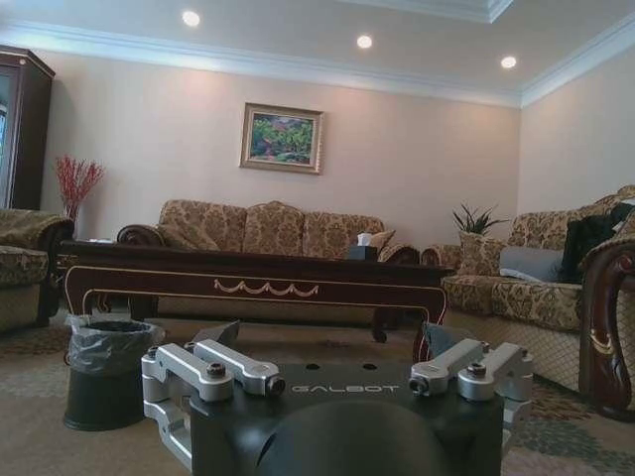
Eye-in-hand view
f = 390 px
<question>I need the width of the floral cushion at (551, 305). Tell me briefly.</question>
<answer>18.6 centimeters wide.</answer>
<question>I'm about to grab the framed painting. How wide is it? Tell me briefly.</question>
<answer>Looks like 77.2 centimeters.</answer>
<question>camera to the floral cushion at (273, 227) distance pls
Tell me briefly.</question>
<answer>I'd estimate 351.1 centimeters.</answer>
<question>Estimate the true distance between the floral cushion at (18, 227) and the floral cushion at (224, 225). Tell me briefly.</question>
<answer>About 157.3 centimeters apart.</answer>
